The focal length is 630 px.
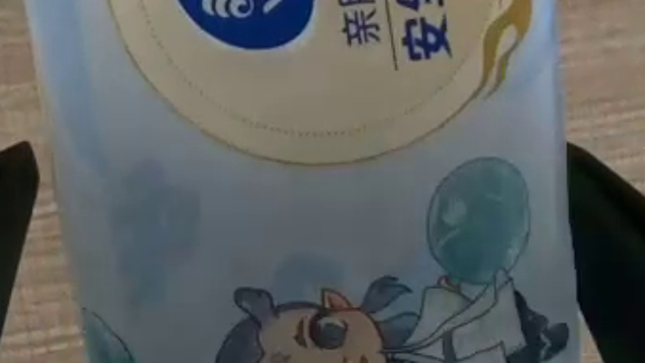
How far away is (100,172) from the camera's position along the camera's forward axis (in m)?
0.09

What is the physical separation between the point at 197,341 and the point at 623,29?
19.9cm

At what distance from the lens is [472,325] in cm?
9.5

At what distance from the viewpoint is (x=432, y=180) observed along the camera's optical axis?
0.09 metres

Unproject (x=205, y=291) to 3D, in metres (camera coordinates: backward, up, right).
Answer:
(-0.087, -0.015, -0.017)

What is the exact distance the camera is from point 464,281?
94 millimetres

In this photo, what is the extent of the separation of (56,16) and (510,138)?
6.7 cm

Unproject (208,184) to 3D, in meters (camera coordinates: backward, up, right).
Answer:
(-0.086, 0.000, -0.016)

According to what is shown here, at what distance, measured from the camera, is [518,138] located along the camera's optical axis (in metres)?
0.10

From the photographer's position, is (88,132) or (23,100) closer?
(88,132)

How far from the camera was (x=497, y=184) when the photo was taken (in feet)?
0.31

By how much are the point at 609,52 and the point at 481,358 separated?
6.55 inches

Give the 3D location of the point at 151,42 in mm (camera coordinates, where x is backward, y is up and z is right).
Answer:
(-83, 19, -23)

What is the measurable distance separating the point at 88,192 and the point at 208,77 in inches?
0.94

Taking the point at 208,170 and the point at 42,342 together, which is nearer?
the point at 208,170

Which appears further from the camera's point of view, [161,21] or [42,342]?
[42,342]

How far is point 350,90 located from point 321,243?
2.2 centimetres

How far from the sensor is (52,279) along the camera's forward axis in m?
0.18

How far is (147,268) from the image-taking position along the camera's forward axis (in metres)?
0.09

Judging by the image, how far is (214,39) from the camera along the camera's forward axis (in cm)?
8.4

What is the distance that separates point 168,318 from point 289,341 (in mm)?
17
